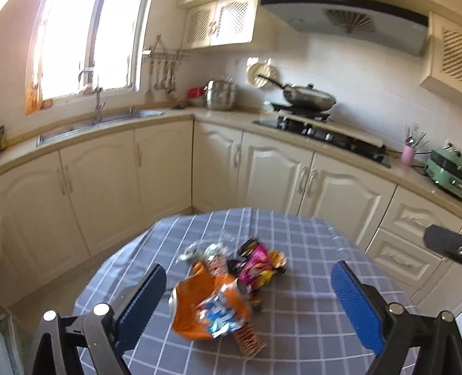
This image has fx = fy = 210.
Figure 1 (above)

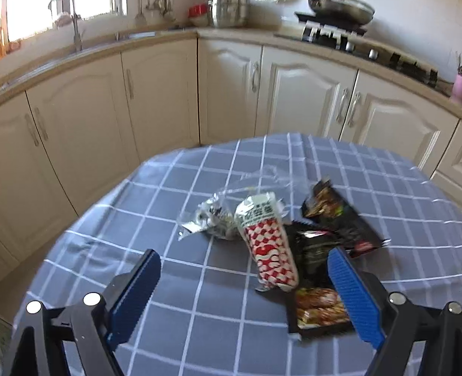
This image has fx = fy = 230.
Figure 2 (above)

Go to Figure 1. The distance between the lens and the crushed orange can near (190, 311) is 22 centimeters.
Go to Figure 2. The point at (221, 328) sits 13 centimeters from the camera.
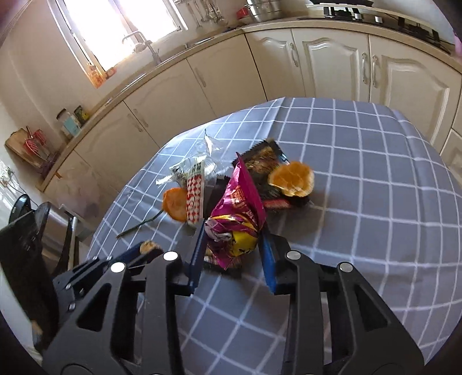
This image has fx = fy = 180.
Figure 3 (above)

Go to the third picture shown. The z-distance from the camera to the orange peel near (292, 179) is 15 centimeters.
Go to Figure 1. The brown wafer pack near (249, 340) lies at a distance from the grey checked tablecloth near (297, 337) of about 7 centimeters.
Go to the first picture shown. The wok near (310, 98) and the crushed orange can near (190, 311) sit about 115 centimeters from each other.
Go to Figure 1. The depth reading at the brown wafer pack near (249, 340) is 21 centimeters.
